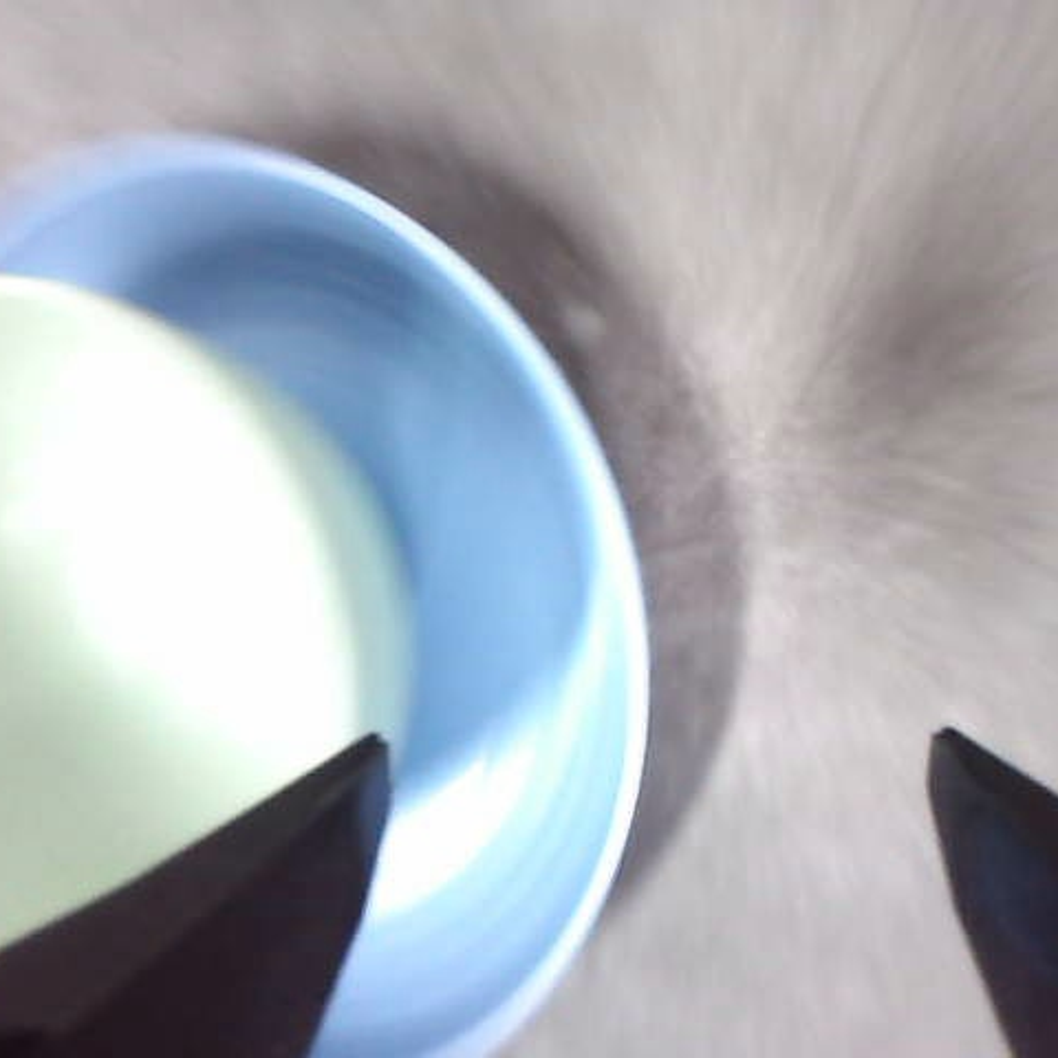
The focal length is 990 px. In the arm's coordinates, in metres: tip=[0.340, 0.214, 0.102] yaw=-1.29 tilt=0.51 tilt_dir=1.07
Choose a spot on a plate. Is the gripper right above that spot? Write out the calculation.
Plate: pixel (516, 554)
Going straight down, the gripper lands at: (796, 680)
Gap right in the image ~ -0.052 m
Gap up in the image ~ 0.022 m
Image right, in the arm's axes = (cos(yaw), sin(yaw)) = (cos(-1.29), sin(-1.29)) = (0.277, -0.961)
Image up, in the arm's axes = (-sin(yaw), cos(yaw)) = (0.961, 0.277)
Move = gap right * image right + gap up * image up = -0.052 * (0.277, -0.961) + 0.022 * (0.961, 0.277) = (0.007, 0.056) m
Target = tip + move = (0.340, 0.214) + (0.007, 0.056) = (0.347, 0.270) m
Distance to move = sqrt(0.007**2 + 0.056**2) = 0.056 m
Lined up (within 0.02 m)? 0.056 >= 0.02, so no
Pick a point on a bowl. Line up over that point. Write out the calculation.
Bowl: pixel (113, 616)
Going straight down, the gripper lands at: (796, 680)
Gap right in the image ~ -0.135 m
Gap up in the image ~ 0.008 m
Image right, in the arm's axes = (cos(yaw), sin(yaw)) = (cos(-1.29), sin(-1.29)) = (0.277, -0.961)
Image up, in the arm's axes = (-sin(yaw), cos(yaw)) = (0.961, 0.277)
Move = gap right * image right + gap up * image up = -0.135 * (0.277, -0.961) + 0.008 * (0.961, 0.277) = (-0.030, 0.132) m
Target = tip + move = (0.340, 0.214) + (-0.030, 0.132) = (0.310, 0.346) m
Distance to move = sqrt((-0.030)**2 + 0.132**2) = 0.135 m
Lined up to begin with (within 0.02 m)? 0.135 >= 0.02, so no
